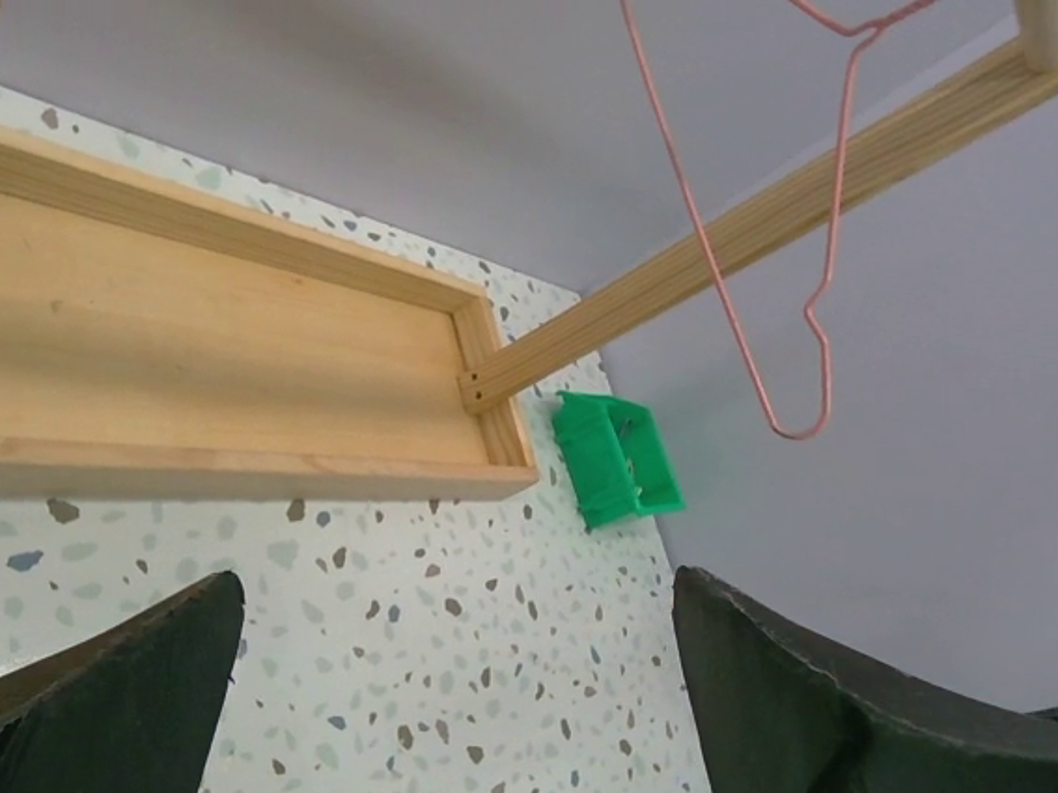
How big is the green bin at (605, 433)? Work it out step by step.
Physical size ≈ 14.5 cm
Opposite edges: (595, 396), (634, 513)
Size in the image = √((634 − 595)² + (513 − 396)²) = 123 px
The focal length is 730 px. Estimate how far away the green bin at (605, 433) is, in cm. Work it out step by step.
Depth = focal length × physical size / size in the image = 730 × 14.5 / 123 = 86.1 cm
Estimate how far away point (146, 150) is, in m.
0.611
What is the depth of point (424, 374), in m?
0.761
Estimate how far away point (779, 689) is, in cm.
9.4
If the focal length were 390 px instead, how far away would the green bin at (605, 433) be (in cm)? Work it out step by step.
Depth = focal length × physical size / size in the image = 390 × 14.5 / 123 = 46.0 cm
